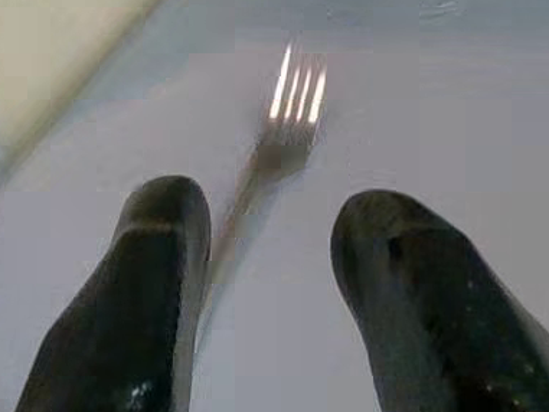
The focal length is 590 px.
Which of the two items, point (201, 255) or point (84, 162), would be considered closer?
point (201, 255)

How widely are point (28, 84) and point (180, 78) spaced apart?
0.08 m

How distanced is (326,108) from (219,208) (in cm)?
7.7

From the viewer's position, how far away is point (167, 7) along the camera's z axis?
0.39 metres

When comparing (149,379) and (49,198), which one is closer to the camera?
(149,379)

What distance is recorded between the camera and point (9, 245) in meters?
0.24

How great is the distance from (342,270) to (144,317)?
47 millimetres

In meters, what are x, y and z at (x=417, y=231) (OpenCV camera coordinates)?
(0.019, 0.003, 0.080)

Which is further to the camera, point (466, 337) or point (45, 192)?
point (45, 192)

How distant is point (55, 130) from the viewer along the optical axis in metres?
0.30

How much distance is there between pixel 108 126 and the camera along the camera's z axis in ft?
0.97

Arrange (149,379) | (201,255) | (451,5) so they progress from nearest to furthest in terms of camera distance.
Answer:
(149,379) → (201,255) → (451,5)

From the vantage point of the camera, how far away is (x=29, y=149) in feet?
0.99

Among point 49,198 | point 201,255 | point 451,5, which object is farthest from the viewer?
point 451,5

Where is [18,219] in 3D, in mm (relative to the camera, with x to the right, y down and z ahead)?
(-114, 6, 253)

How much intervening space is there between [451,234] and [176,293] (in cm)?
3.8

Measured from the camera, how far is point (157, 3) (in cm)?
39.8

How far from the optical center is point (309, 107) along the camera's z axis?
279 millimetres

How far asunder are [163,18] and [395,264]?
344 millimetres

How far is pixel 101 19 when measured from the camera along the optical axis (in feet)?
1.16

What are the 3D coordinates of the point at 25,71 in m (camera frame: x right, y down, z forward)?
(-0.131, -0.071, 0.294)

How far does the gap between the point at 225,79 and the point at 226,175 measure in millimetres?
79

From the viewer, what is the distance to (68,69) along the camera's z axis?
32.7 centimetres
